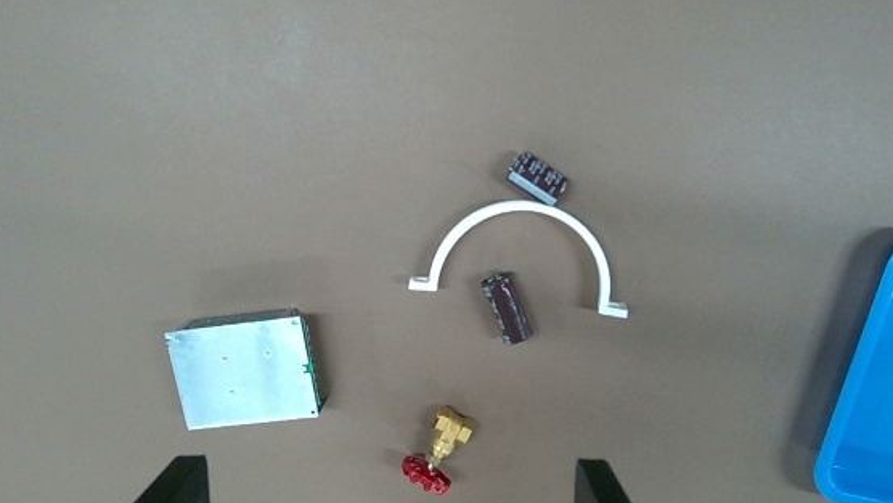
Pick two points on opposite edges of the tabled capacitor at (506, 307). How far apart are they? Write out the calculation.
True size ≈ 6.5 cm
Edges: (493, 274), (520, 341)
Apparent size = √((520 − 493)² + (341 − 274)²) = 72 px
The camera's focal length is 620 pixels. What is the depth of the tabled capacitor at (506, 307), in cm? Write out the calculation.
Distance from the camera = focal length × true size ÷ apparent size = 620 × 6.5 ÷ 72 = 56.0 cm
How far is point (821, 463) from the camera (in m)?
0.566
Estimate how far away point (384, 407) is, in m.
0.612
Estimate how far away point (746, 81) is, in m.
0.536
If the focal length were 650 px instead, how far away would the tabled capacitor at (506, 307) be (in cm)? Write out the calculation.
Distance from the camera = focal length × true size ÷ apparent size = 650 × 6.5 ÷ 72 = 58.7 cm
